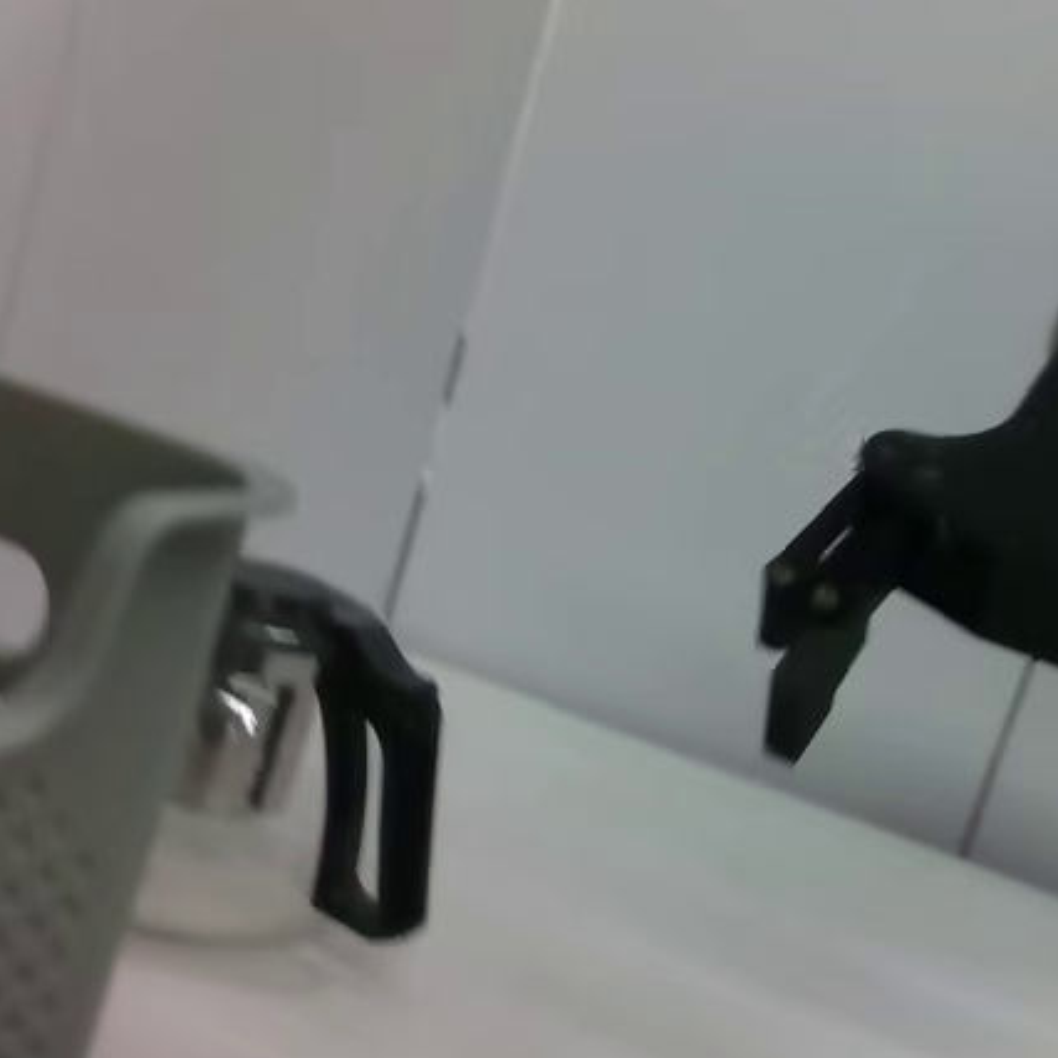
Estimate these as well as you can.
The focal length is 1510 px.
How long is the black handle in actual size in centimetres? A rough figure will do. Roughly 11 cm at its longest.
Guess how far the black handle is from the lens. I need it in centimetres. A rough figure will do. 50 cm or so.
